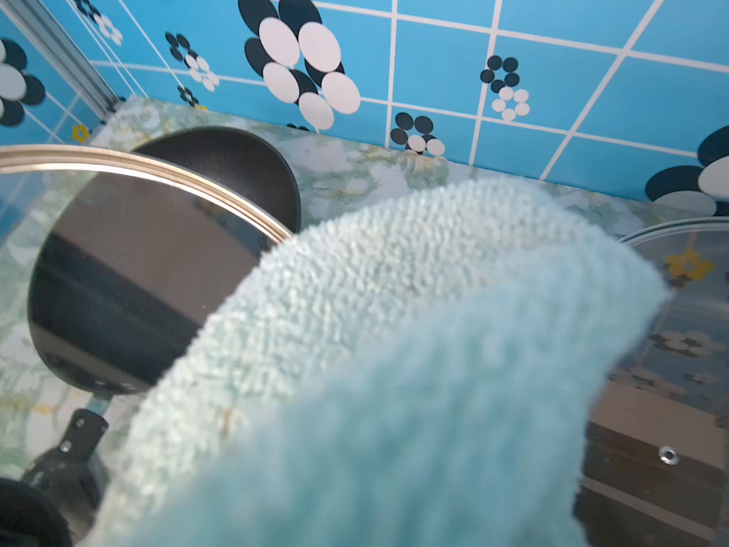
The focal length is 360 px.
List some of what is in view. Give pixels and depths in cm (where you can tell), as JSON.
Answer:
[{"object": "frying pan", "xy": [222, 163], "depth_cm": 47.4}, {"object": "cloth", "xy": [397, 375]}]

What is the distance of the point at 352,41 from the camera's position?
40.6cm

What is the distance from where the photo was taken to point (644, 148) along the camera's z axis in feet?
1.244

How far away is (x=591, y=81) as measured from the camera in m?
0.348

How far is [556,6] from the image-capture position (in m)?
0.311

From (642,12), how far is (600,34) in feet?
0.095

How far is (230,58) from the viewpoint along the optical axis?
1.602 feet

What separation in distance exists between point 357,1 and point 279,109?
0.675ft

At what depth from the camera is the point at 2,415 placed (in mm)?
404

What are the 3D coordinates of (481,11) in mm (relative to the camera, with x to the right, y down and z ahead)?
(105, -222, 335)

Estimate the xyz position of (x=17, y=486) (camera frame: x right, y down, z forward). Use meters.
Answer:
(-0.109, 0.062, 0.108)

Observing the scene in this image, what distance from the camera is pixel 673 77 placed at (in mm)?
321

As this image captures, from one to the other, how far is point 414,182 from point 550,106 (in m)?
0.167

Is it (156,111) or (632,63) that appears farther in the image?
(156,111)

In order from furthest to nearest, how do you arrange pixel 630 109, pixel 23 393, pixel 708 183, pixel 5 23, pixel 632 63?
1. pixel 5 23
2. pixel 23 393
3. pixel 708 183
4. pixel 630 109
5. pixel 632 63

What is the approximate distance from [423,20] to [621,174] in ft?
0.870

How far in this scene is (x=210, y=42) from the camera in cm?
47.8

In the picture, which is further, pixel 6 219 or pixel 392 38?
pixel 6 219
